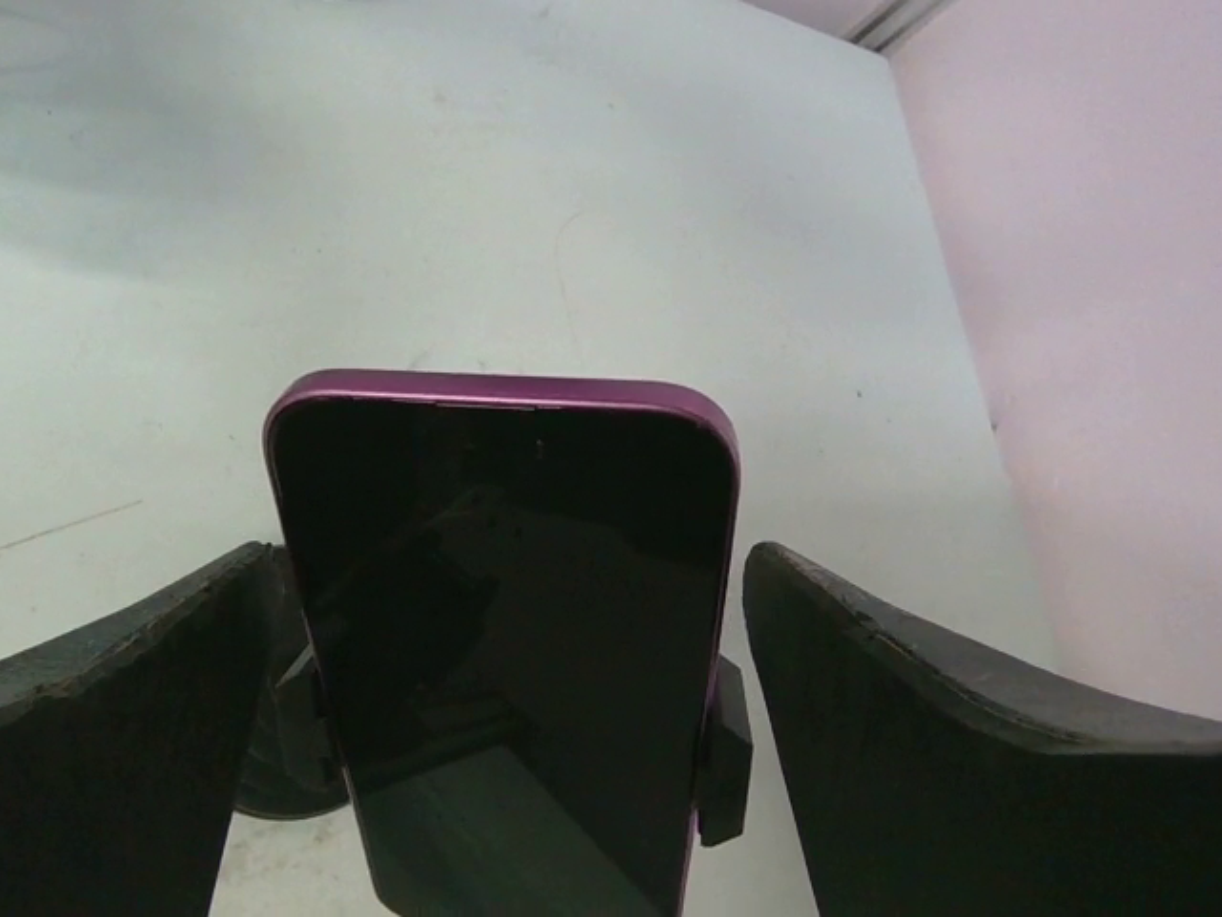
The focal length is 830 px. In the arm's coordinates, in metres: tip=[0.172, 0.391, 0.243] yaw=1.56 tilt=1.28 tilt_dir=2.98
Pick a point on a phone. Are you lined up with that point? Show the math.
Phone: pixel (506, 631)
Where the gripper would land if it went straight down: (506, 558)
Error right in the image ≈ -0.004 m
Error up in the image ≈ -0.015 m
Image right, in the arm's axes = (cos(yaw), sin(yaw)) = (cos(1.56), sin(1.56)) = (0.011, 1.000)
Image up, in the arm's axes = (-sin(yaw), cos(yaw)) = (-1.000, 0.011)
Move = error right * image right + error up * image up = -0.004 * (0.011, 1.000) + (-0.015) * (-1.000, 0.011) = (0.015, -0.004) m
New position = tip + move = (0.172, 0.391) + (0.015, -0.004) = (0.187, 0.387) m
Length of the move = sqrt(0.015^2 + (-0.004)^2) = 0.016 m
Lined up (within 0.02 m)? 0.016 < 0.02, so yes
